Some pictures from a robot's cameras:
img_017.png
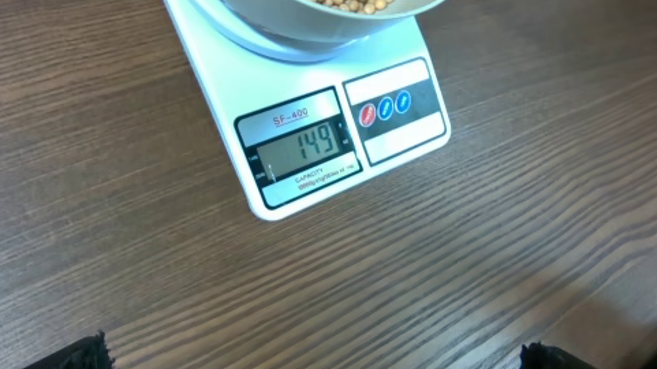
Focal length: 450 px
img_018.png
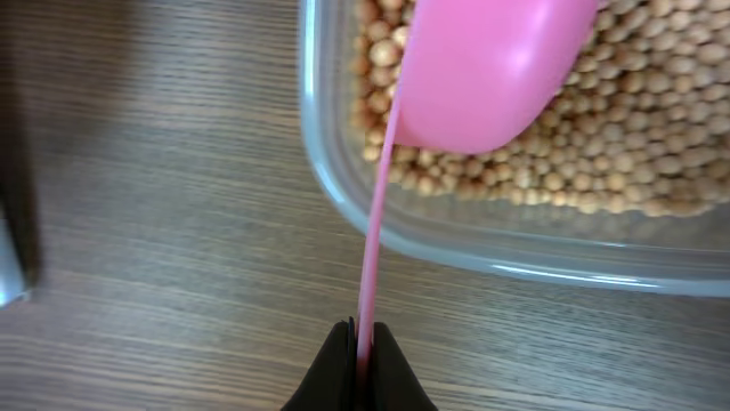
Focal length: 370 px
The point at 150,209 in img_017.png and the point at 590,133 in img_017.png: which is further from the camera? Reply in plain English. It would be the point at 590,133 in img_017.png.
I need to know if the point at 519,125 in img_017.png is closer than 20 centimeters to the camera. Nope.
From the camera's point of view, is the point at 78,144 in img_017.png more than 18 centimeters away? Yep.
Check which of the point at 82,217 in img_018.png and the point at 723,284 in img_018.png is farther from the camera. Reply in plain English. The point at 82,217 in img_018.png lies farther out.
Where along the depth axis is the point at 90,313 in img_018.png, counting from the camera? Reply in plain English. Looks like 20.2 centimeters.
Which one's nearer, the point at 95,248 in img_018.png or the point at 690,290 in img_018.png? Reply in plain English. The nearer one is the point at 690,290 in img_018.png.
